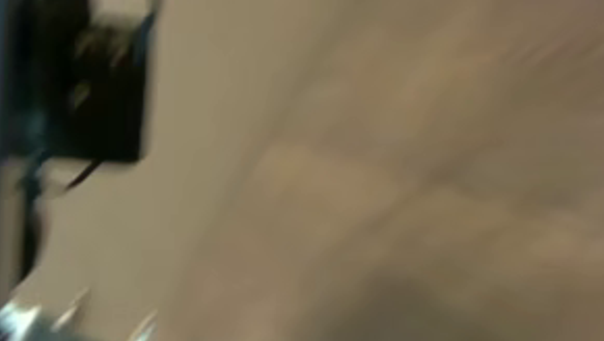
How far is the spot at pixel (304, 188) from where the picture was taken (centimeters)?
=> Close to 73.2 centimeters.
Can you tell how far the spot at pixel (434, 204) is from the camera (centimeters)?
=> 48.3 centimeters from the camera.
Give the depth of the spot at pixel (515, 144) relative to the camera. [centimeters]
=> Looks like 44.6 centimeters.
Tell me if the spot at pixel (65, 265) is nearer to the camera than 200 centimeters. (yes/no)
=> Yes.
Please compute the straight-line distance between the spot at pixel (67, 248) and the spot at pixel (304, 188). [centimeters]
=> Just about 38.6 centimeters.
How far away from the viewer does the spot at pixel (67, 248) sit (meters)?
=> It's 0.916 meters away.
